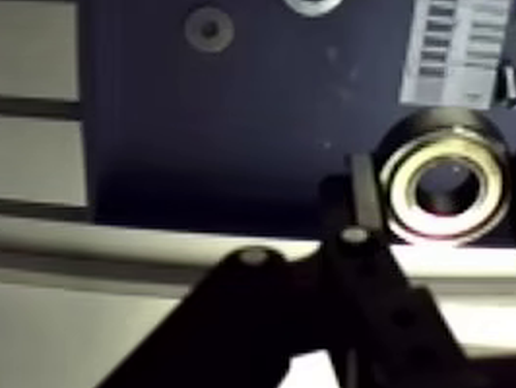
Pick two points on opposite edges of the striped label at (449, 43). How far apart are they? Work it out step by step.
Physical span ≈ 3.7 cm
Edge pixels: (410, 37), (504, 53)
Span in the image = √((504 − 410)² + (53 − 37)²) = 95 px
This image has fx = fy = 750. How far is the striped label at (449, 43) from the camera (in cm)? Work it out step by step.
Depth = focal length × physical span / span in the image = 750 × 3.7 / 95 = 29.2 cm
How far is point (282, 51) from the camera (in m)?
0.274
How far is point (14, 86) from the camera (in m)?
0.281
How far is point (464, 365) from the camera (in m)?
0.094
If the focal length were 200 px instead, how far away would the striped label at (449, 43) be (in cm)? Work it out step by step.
Depth = focal length × physical span / span in the image = 200 × 3.7 / 95 = 7.8 cm
